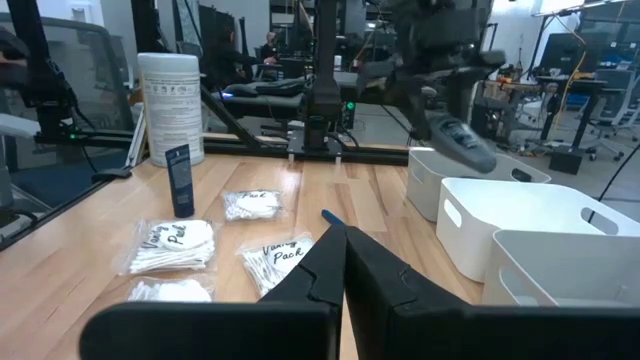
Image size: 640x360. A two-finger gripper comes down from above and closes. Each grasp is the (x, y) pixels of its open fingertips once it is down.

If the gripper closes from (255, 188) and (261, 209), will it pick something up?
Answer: No

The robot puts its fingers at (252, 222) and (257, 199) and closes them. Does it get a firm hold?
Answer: Yes

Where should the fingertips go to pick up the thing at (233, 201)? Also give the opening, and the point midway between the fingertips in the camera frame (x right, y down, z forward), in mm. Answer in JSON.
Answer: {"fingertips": [[222, 212], [284, 212]], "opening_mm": 90, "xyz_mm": [-94, 45, 479]}

